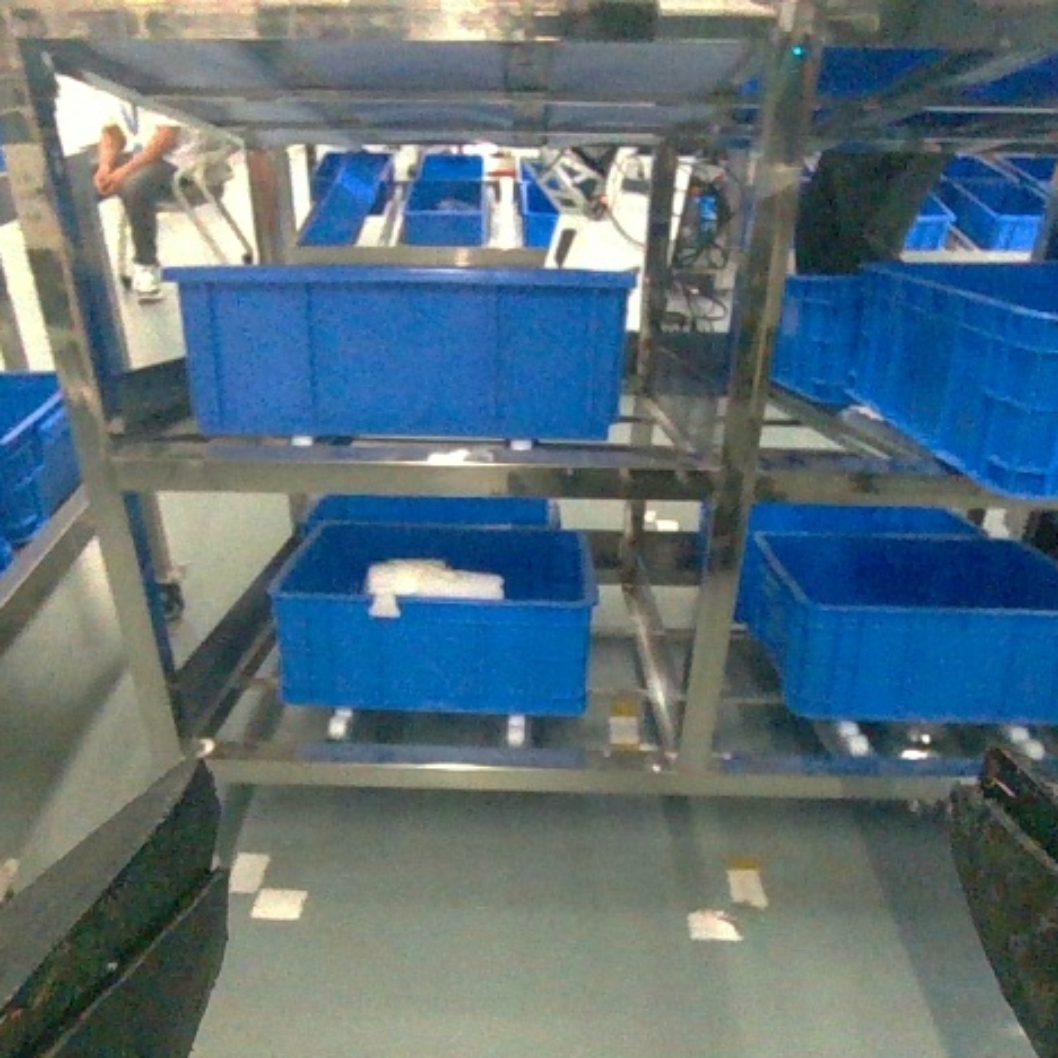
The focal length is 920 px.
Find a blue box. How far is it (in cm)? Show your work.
Position in the image: (505, 656)
Endpoints: (276, 613), (587, 624)
Span in pixels = sqrt((587 - 276)^2 + (624 - 613)^2) = 311 px
True span ≈ 40.2 cm
Distance from the camera = focal length * true span / span in pixels = 920 * 40.2 / 311 = 118.9 cm
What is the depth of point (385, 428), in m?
0.978
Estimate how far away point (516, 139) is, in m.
1.319
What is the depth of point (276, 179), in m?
1.465
